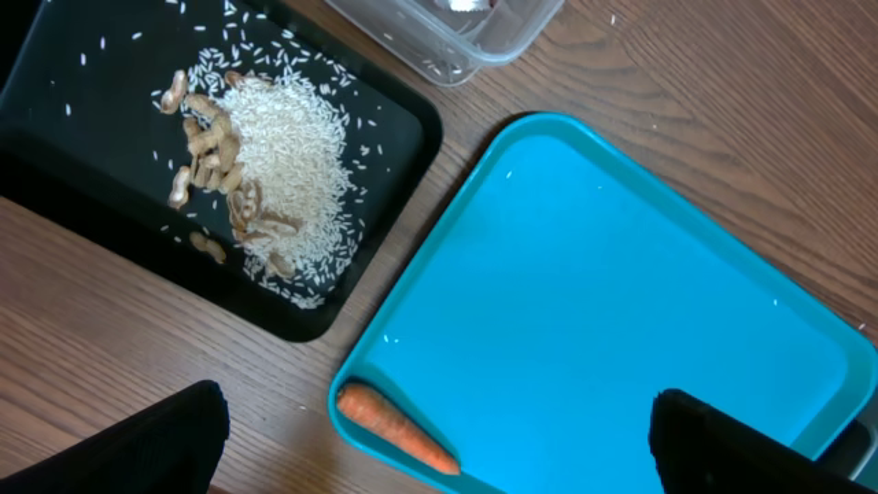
What depth does the camera see the teal tray at 580,299 at? -> Approximately 0.358m.
How far is the black tray at 84,176 from me, looking through this camera? -> About 0.303m.
sideways and vertical correction to aim the gripper at the carrot at 366,409? -> That's 0.056m left and 0.188m down.
sideways offset the black tray at 84,176 vs gripper -> 0.244m left, roughly.
